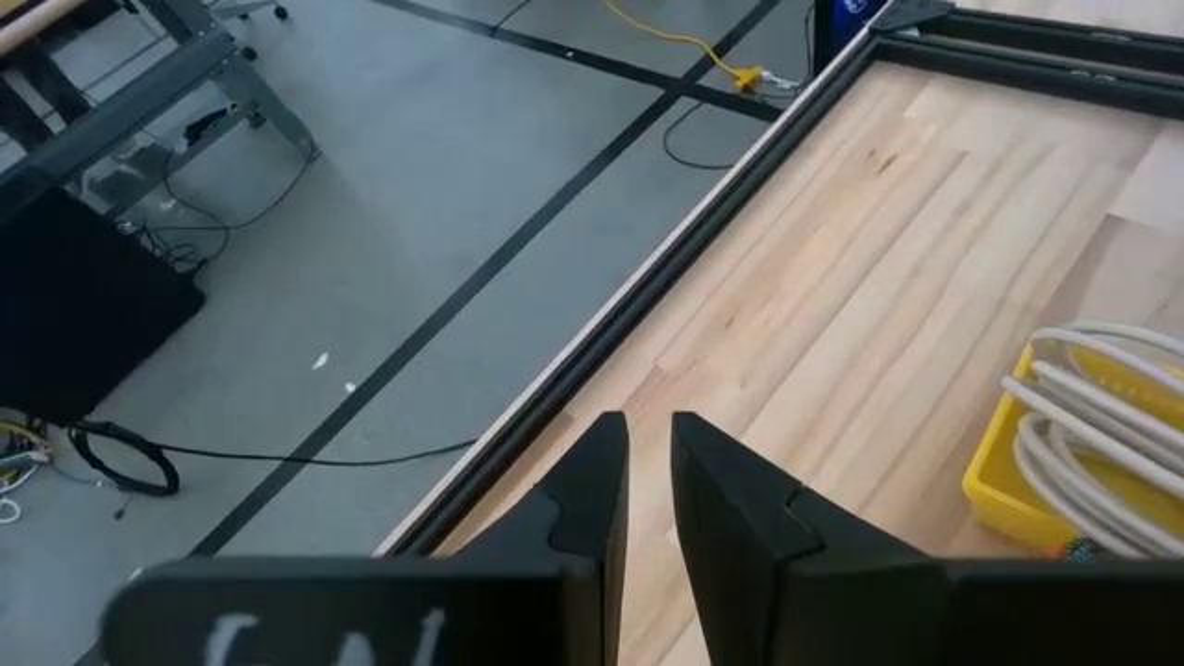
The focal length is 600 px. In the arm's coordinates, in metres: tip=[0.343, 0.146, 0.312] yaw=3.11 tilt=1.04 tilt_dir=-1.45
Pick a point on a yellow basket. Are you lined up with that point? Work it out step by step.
Yellow basket: pixel (1012, 511)
Spot straight below the gripper: below the image
Gap right in the image ≈ 0.153 m
Gap up in the image ≈ 0.073 m
Image right, in the arm's axes = (cos(yaw), sin(yaw)) = (cos(3.11), sin(3.11)) = (-1.000, 0.032)
Image up, in the arm's axes = (-sin(yaw), cos(yaw)) = (-0.032, -1.000)
Move = gap right * image right + gap up * image up = 0.153 * (-1.000, 0.032) + 0.073 * (-0.032, -1.000) = (-0.155, -0.068) m
New position = tip + move = (0.343, 0.146) + (-0.155, -0.068) = (0.188, 0.078) m
Length of the move = sqrt((-0.155)^2 + (-0.068)^2) = 0.169 m
Lined up (within 0.02 m)? 0.169 >= 0.02, so no
